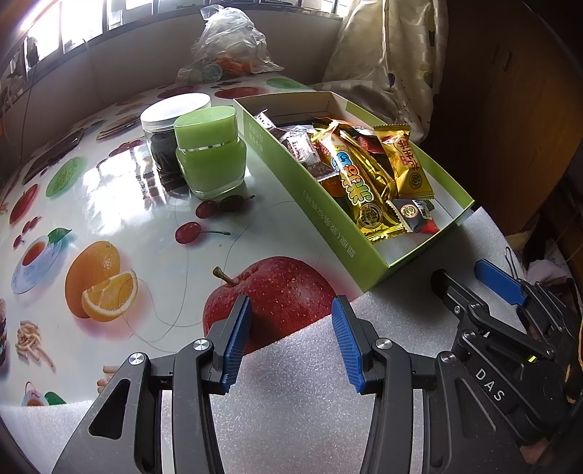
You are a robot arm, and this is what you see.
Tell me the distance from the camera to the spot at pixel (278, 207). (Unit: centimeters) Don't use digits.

seventeen centimetres

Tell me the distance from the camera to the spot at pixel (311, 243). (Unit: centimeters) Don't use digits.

sixteen centimetres

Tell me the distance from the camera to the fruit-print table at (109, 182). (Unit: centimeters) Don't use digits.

eighteen centimetres

